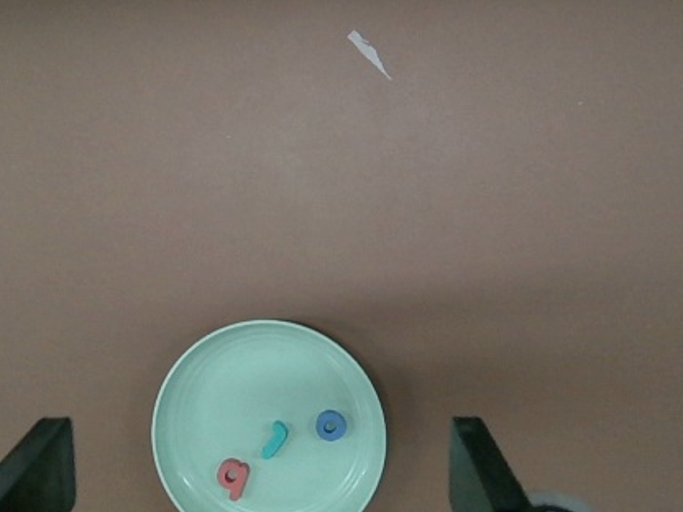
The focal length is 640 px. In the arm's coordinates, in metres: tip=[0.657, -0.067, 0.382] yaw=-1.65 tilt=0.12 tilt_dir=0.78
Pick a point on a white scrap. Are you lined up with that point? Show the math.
White scrap: at (355, 36)
Going straight down, the gripper lands at: (333, 256)
Gap right in the picture ~ 0.022 m
Gap up in the picture ~ 0.189 m
Picture right, in the arm's axes = (cos(yaw), sin(yaw)) = (cos(-1.65), sin(-1.65)) = (-0.079, -0.997)
Picture up, in the arm's axes = (-sin(yaw), cos(yaw)) = (0.997, -0.079)
Move = gap right * picture right + gap up * picture up = 0.022 * (-0.079, -0.997) + 0.189 * (0.997, -0.079) = (0.187, -0.037) m
Goal = tip + move = (0.657, -0.067) + (0.187, -0.037) = (0.844, -0.104) m
Distance to move = sqrt(0.187**2 + (-0.037)**2) = 0.191 m
Lined up (within 0.02 m)? 0.191 >= 0.02, so no
